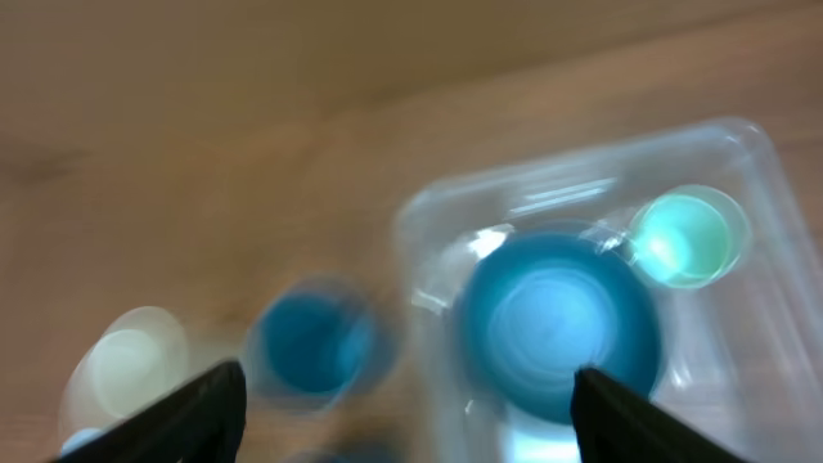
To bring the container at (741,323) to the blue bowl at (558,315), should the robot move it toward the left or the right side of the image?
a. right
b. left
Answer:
b. left
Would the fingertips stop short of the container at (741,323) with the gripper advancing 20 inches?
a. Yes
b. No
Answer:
b. No
